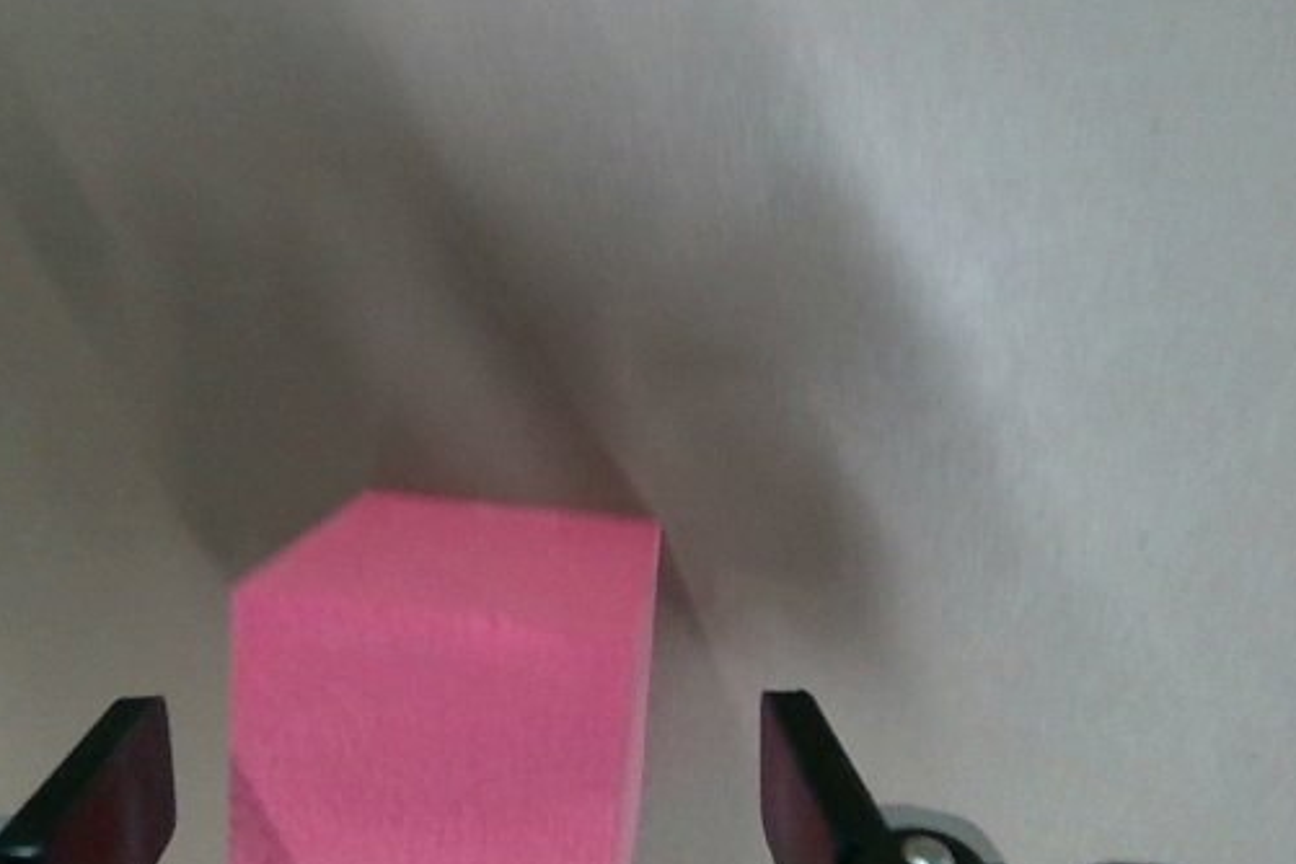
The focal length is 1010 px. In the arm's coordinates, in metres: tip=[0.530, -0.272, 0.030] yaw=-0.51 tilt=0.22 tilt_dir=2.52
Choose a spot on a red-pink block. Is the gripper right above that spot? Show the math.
Red-pink block: at (438, 735)
Where the gripper would land: (468, 712)
Error right in the picture: about 0.003 m
Error up in the picture: about 0.009 m (measured parallel to the ground, though from here the point appears below the landing spot)
Picture right, in the arm's axes = (cos(yaw), sin(yaw)) = (cos(-0.51), sin(-0.51)) = (0.873, -0.488)
Picture up, in the arm's axes = (-sin(yaw), cos(yaw)) = (0.488, 0.873)
Move = error right * picture right + error up * picture up = 0.003 * (0.873, -0.488) + 0.009 * (0.488, 0.873) = (0.007, 0.006) m
Goal = tip + move = (0.530, -0.272) + (0.007, 0.006) = (0.537, -0.266) m
Distance to move = sqrt(0.007^2 + 0.006^2) = 0.009 m
Lined up (within 0.02 m)? 0.009 < 0.02, so yes
